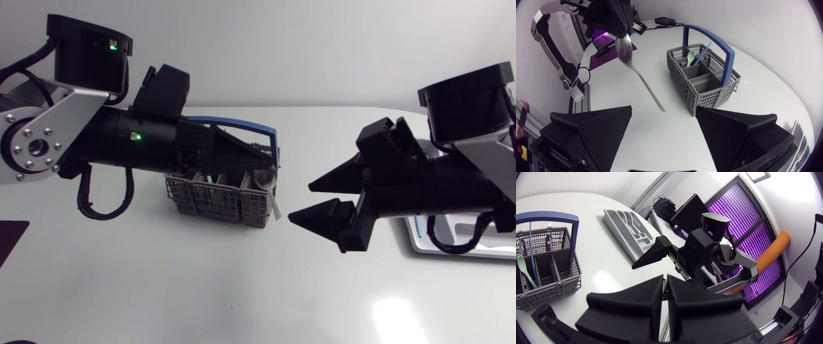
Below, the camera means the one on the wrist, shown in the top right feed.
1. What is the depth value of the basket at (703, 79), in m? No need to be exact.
I'd say 0.28 m.
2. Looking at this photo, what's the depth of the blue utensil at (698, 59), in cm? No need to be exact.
Approximately 31 cm.
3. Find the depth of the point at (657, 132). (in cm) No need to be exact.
Somewhere near 29 cm.
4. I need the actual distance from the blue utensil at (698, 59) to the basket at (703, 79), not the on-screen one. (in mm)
Roughly 66 mm in a straight line.
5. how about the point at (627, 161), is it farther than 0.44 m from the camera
No.
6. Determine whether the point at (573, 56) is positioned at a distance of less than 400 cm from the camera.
Yes.
